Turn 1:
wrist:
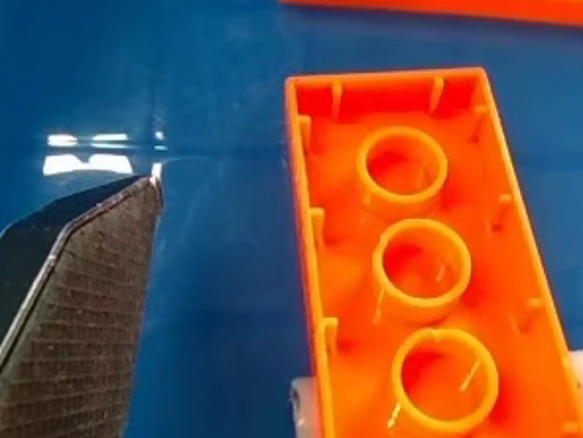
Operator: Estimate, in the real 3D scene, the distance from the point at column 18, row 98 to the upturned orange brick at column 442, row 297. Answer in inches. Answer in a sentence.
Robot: Measured point to point, the point at column 18, row 98 and the upturned orange brick at column 442, row 297 are 3.2 inches apart.
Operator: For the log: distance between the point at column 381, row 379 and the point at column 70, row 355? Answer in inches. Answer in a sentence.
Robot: The point at column 70, row 355 lies at a distance from the point at column 381, row 379 of about 2.0 inches.
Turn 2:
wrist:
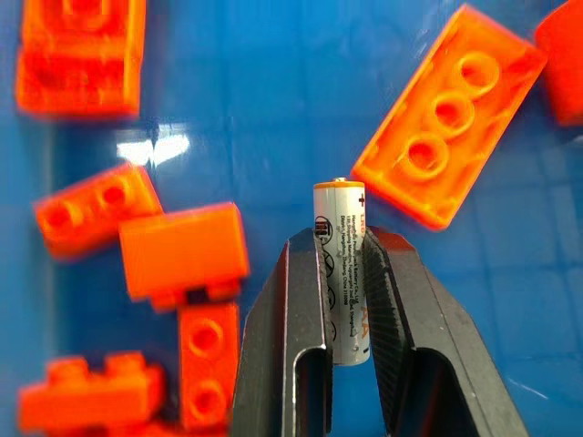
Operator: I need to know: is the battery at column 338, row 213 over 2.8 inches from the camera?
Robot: yes
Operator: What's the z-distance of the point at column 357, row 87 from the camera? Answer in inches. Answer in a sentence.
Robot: The range from the camera to the point at column 357, row 87 is 5.1 inches.
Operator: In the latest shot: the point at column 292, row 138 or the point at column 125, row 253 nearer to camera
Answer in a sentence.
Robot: Of the point at column 292, row 138 and the point at column 125, row 253, the lower depth value goes to the point at column 125, row 253.
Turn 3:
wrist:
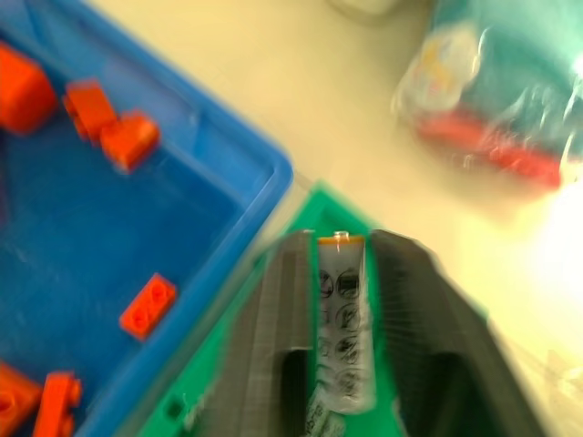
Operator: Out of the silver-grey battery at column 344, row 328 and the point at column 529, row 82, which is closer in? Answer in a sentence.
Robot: The silver-grey battery at column 344, row 328 and the point at column 529, row 82 differ in depth, and the closer of them is the silver-grey battery at column 344, row 328.
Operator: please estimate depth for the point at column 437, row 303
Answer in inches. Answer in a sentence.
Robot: The z-distance from the camera to the point at column 437, row 303 is 2.6 inches.
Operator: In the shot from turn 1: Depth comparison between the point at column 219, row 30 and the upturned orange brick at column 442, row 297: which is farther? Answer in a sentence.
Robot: Looking at the point at column 219, row 30 and the upturned orange brick at column 442, row 297, the one further back is the point at column 219, row 30.
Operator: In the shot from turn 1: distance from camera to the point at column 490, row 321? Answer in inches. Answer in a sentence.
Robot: The camera depth at the point at column 490, row 321 is 4.5 inches.
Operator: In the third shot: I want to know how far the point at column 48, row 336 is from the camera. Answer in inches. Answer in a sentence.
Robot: In camera coordinates, the point at column 48, row 336 has a depth of 7.3 inches.
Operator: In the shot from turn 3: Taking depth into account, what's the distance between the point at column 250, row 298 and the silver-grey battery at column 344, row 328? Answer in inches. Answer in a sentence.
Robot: The distance separating the point at column 250, row 298 and the silver-grey battery at column 344, row 328 is roughly 1.6 inches.
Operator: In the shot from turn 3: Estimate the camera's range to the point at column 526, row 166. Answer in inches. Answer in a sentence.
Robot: The distance between the lens and the point at column 526, row 166 is 12.8 inches.
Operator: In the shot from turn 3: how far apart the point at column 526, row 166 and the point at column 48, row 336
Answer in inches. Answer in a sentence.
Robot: Taking depth into account, the point at column 526, row 166 and the point at column 48, row 336 are 15.3 inches apart.
